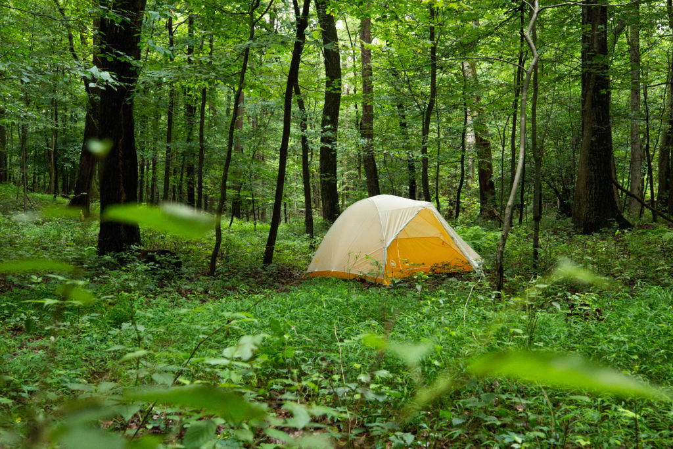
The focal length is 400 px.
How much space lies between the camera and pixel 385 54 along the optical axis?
35.1 ft

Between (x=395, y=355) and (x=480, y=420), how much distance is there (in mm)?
807

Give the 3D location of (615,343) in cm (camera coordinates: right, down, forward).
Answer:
(243, 103, 345)

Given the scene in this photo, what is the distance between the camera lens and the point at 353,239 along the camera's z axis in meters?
7.82

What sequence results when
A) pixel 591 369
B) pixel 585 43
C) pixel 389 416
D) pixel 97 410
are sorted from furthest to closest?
1. pixel 585 43
2. pixel 389 416
3. pixel 97 410
4. pixel 591 369

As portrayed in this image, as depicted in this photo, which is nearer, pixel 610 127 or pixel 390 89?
pixel 610 127

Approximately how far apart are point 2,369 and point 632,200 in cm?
1673

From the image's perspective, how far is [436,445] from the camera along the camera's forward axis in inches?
94.7

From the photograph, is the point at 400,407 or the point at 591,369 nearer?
the point at 591,369

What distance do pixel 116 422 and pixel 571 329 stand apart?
3814 mm

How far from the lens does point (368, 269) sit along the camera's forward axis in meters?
7.43

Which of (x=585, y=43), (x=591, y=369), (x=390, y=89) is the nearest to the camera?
(x=591, y=369)

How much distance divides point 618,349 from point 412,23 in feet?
24.1

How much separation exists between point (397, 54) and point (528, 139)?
6.90 meters

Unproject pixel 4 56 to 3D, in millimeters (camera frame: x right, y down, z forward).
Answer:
(-5099, -2572, 6090)

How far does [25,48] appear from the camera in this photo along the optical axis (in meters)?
6.29

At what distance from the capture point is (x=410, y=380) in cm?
298

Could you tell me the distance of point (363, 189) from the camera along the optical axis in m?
15.1

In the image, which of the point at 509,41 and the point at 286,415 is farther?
the point at 509,41

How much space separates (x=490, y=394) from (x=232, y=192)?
13.1m

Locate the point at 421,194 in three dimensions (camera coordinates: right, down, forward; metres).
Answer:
(4.99, -1.73, 23.27)

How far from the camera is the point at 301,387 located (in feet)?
9.12

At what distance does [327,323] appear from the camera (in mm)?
4273
